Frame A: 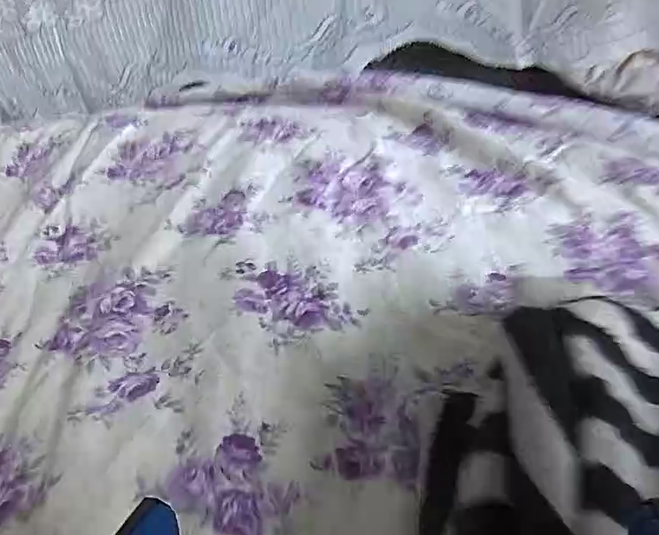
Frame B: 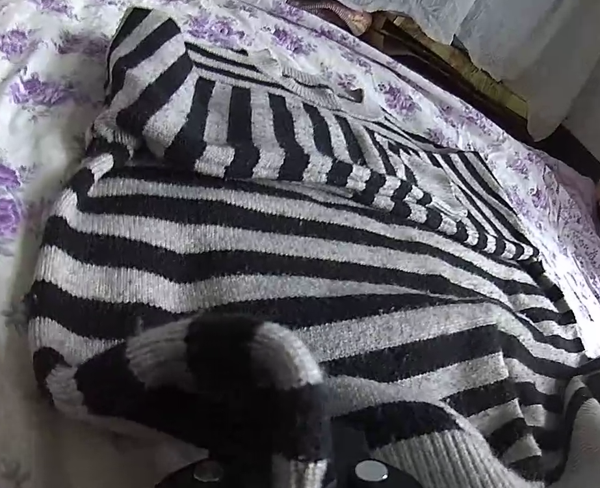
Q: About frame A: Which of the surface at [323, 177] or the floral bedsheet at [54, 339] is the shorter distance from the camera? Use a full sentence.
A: When the surface at [323, 177] and the floral bedsheet at [54, 339] are compared by distance to the camera, the closer is the floral bedsheet at [54, 339].
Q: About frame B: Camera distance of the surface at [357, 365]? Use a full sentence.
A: The distance from the camera to the surface at [357, 365] comes out to 140 millimetres.
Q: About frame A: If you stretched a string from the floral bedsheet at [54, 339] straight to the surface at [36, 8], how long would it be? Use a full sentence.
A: The distance of the floral bedsheet at [54, 339] from the surface at [36, 8] is about 465 millimetres.
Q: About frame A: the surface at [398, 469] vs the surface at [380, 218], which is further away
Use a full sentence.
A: Of the two, the surface at [398, 469] and the surface at [380, 218], the farther is the surface at [380, 218].
